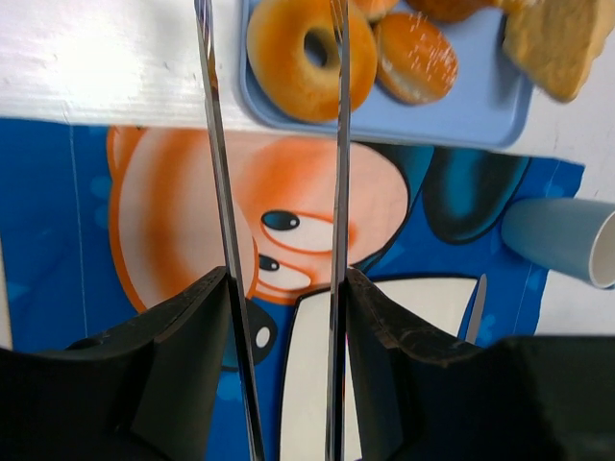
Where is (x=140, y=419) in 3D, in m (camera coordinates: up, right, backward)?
(-0.034, -0.029, -0.068)

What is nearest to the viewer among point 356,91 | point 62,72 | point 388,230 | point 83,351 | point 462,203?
point 83,351

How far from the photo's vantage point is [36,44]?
0.22 meters

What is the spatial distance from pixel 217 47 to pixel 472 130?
259 mm

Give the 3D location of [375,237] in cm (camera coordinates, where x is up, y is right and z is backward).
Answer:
(-0.3, 7.1, -35.6)

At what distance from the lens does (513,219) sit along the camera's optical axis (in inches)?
16.59

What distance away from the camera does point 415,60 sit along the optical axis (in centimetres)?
28.0

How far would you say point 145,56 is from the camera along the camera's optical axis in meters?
0.24

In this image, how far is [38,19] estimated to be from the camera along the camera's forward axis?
0.21m

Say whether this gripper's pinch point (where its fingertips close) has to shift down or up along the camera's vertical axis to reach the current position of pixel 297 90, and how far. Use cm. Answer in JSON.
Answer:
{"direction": "up", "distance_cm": 11.3}

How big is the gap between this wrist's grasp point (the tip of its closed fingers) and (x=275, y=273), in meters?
0.17

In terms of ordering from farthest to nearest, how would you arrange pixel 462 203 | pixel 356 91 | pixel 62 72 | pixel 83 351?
pixel 462 203, pixel 356 91, pixel 62 72, pixel 83 351

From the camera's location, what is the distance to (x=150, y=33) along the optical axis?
9.44 inches

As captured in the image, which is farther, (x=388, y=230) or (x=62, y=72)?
(x=388, y=230)

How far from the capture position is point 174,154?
0.858 feet

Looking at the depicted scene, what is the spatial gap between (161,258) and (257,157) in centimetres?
10.4

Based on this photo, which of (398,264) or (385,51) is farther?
(398,264)

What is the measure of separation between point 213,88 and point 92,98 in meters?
0.08

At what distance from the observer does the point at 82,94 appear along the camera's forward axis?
0.23 metres

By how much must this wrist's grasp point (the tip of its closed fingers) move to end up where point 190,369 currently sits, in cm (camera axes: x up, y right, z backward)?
(-1.8, -2.3, 5.2)

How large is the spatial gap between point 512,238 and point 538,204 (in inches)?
1.79

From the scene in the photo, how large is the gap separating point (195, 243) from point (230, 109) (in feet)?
0.33

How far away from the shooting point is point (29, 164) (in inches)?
8.97

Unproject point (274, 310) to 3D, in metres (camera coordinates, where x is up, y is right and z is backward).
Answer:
(-0.066, -0.022, -0.328)

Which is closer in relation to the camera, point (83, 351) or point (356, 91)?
point (83, 351)

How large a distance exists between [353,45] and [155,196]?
6.71 inches

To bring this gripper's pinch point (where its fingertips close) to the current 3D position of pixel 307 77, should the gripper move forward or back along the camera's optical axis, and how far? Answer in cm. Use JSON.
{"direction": "forward", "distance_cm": 9.9}
